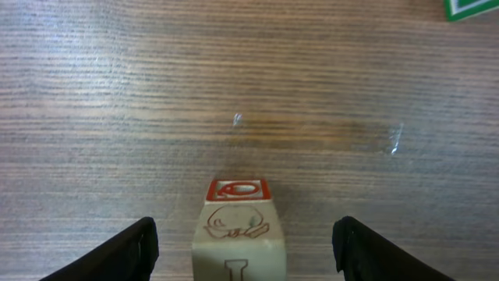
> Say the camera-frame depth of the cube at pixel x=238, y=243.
about 0.080 m
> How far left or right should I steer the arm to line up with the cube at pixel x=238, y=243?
left by 0.003 m
